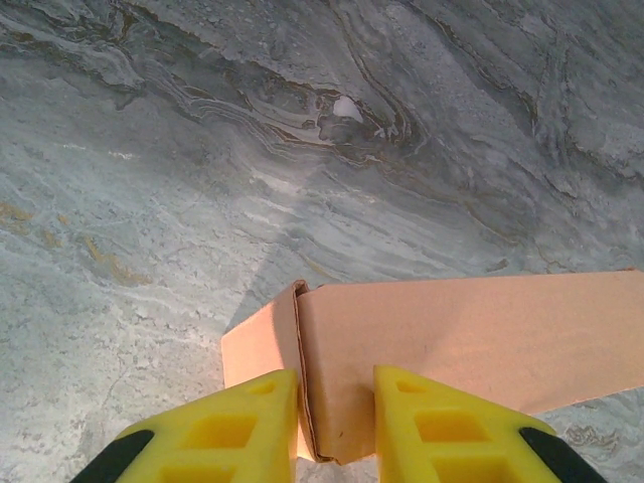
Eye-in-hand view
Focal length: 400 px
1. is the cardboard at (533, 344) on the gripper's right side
Yes.
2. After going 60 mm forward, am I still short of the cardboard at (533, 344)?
No.
